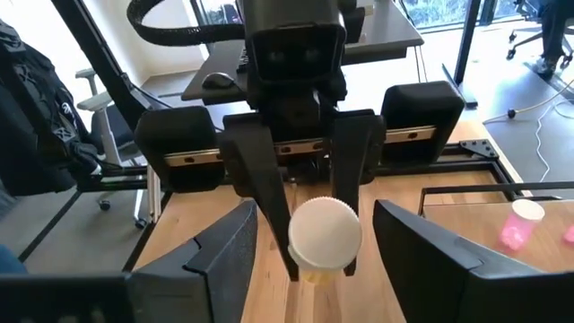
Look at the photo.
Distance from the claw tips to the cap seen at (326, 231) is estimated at 0.3 in.
